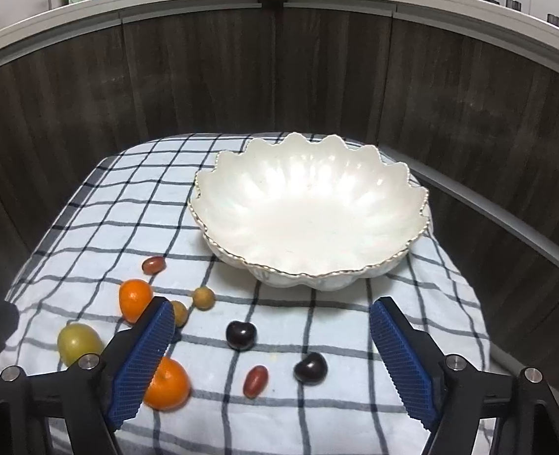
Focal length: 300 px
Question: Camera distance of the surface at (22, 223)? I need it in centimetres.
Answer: 54.3 cm

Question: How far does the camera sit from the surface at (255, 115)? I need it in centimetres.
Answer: 89.1 cm

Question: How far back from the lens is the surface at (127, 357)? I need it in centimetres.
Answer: 7.3 cm

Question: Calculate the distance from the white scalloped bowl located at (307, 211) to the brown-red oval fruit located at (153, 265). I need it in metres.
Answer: 0.212 m

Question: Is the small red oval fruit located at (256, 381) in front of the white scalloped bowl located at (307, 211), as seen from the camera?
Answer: yes

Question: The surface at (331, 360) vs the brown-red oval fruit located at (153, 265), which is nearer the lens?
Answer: the surface at (331, 360)

